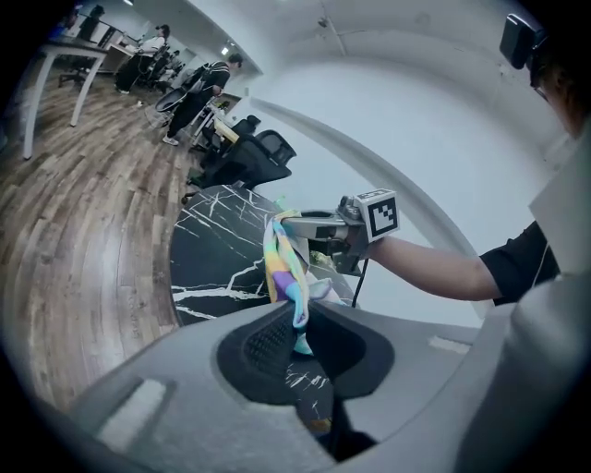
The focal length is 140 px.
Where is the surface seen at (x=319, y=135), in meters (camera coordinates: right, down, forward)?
(0.242, -1.112, 1.406)

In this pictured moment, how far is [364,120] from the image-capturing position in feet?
3.344

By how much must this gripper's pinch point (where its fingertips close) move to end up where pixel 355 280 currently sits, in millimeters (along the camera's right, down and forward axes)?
(418, 305, 861)

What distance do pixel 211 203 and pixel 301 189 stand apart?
1144 mm

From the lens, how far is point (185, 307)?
12.9 centimetres

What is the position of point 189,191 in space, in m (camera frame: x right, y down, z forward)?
(-1.181, -0.445, 1.276)

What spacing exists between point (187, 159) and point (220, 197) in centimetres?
212.9

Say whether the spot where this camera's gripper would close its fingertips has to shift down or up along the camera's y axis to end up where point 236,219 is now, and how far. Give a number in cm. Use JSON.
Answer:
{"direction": "up", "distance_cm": 8.8}

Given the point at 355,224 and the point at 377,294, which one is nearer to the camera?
the point at 355,224

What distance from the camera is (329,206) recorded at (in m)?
1.194

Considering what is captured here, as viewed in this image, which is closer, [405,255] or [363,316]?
[363,316]

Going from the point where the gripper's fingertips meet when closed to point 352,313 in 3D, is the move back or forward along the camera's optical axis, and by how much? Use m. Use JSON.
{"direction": "back", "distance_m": 0.032}

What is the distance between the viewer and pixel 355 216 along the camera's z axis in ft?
0.690

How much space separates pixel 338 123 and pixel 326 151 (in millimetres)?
314

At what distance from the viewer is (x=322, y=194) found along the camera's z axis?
124.7cm

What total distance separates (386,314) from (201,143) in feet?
11.937

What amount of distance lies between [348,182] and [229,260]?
46.47 inches

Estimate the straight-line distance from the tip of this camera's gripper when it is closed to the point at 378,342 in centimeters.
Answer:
6.9

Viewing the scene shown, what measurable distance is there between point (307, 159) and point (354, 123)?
0.590 meters

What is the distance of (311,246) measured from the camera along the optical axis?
0.280 m

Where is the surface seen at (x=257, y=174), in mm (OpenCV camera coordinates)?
(-336, -482, 1085)

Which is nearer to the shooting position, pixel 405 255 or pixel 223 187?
pixel 405 255

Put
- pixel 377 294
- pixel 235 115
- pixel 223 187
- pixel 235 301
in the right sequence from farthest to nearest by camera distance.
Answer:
pixel 235 115
pixel 377 294
pixel 223 187
pixel 235 301

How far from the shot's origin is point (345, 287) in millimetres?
673

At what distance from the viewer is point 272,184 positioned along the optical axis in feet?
5.164

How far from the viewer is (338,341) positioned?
70mm

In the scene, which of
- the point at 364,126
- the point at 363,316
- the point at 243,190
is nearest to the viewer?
the point at 363,316
